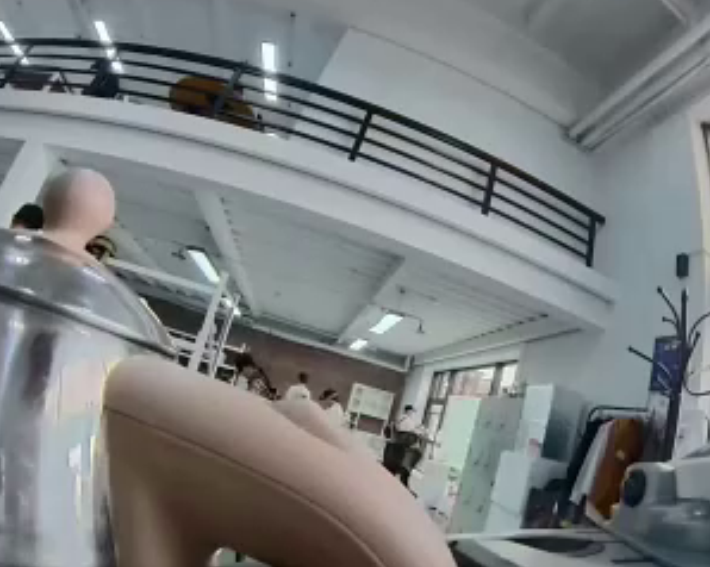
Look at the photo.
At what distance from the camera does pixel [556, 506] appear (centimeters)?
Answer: 211.7
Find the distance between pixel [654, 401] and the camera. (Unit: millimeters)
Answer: 2092
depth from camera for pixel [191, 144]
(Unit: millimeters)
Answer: 2775
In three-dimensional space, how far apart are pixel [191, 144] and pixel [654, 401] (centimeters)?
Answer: 407.5
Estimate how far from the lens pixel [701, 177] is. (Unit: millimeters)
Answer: 2376
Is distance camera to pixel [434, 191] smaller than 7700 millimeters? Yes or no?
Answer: Yes
